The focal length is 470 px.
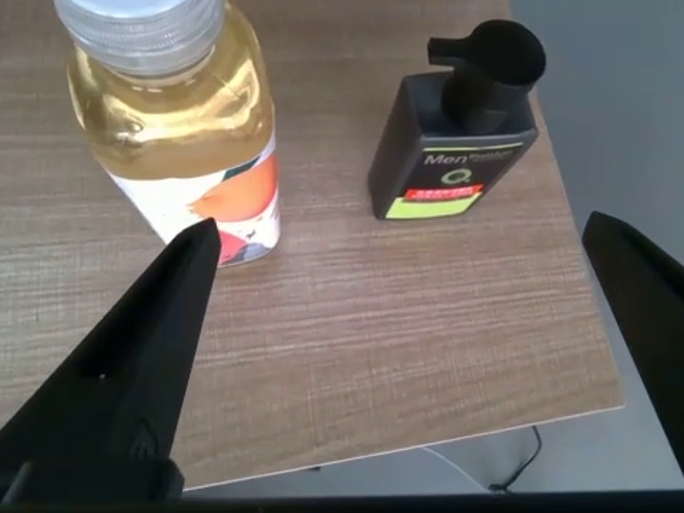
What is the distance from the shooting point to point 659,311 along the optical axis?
91 mm

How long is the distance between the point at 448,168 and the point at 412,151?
25 mm

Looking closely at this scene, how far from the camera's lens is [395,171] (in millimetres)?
240

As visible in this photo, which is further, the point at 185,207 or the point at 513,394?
the point at 513,394

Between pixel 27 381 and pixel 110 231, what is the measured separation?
8.8cm

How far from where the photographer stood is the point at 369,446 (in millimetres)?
259

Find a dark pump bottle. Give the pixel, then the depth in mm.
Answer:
[458, 128], 203 mm

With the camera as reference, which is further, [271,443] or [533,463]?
[533,463]

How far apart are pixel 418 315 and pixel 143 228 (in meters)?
0.173

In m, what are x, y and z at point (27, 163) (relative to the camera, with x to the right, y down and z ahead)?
(-0.183, -0.054, 0.275)

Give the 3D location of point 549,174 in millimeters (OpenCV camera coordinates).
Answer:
(149, -59, 325)

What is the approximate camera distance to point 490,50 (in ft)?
0.574

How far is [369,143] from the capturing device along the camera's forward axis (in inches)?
12.37

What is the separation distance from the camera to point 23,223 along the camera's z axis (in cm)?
26.6

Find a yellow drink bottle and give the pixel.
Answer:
(180, 128)

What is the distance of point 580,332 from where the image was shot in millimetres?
294

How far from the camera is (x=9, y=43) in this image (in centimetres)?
29.1

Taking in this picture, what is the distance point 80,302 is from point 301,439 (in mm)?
142

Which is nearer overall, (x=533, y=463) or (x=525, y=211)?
(x=525, y=211)
